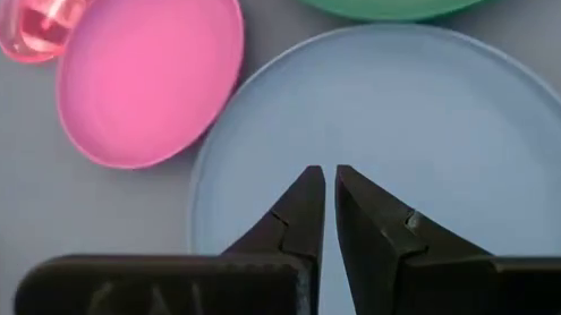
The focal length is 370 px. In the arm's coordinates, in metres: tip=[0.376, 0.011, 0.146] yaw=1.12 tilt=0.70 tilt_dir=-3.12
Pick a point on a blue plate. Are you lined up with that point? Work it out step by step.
Blue plate: pixel (414, 138)
Spot straight below the gripper: (383, 196)
Error right in the picture ~ 0.021 m
Error up in the picture ~ 0.037 m
Picture right, in the arm's axes = (cos(yaw), sin(yaw)) = (cos(1.12), sin(1.12)) = (0.436, 0.900)
Picture up, in the arm's axes = (-sin(yaw), cos(yaw)) = (-0.900, 0.436)
Move = error right * picture right + error up * picture up = 0.021 * (0.436, 0.900) + 0.037 * (-0.900, 0.436) = (-0.024, 0.035) m
Target = tip + move = (0.376, 0.011) + (-0.024, 0.035) = (0.352, 0.046) m
Length of the move = sqrt((-0.024)**2 + 0.035**2) = 0.042 m
Lined up (within 0.02 m)? 0.042 >= 0.02, so no
